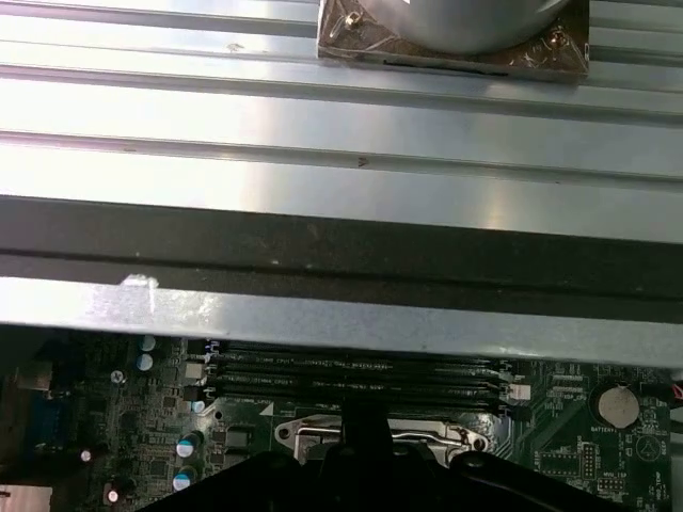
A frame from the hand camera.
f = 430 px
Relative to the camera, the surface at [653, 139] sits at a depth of 24.8 cm.
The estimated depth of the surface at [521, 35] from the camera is 23.6 cm.
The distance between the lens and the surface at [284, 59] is 24.9 cm.
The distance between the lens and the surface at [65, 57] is 24.5 cm.
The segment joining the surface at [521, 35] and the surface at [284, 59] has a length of 13.6 cm.
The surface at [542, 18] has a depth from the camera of 23.0 cm.
